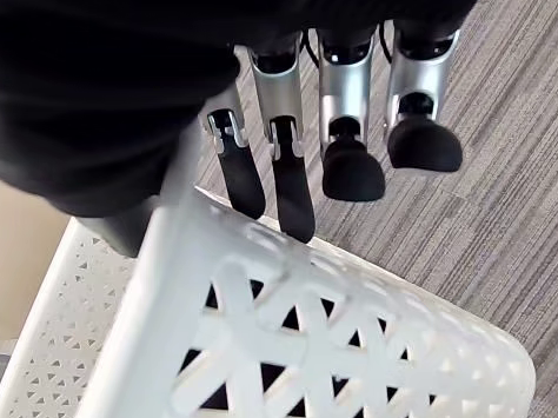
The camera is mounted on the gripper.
Could you estimate how far point <211, 294> is from the camera? Give it in cm. No need to be exact. Just the number. Answer: 8
How much distance lies between point <85, 410> and point <73, 317>, point to point? Give it in cm. No need to be exact. Just the number. Answer: 18
When you look at this photo, can you tell me which of the two, point <153, 276> or point <73, 317>, is positioned farther away from the camera that took it? Answer: point <73, 317>
What's the depth of point <394, 319> in this frame? Give it in cm. No need to be exact. Just the number. Answer: 12
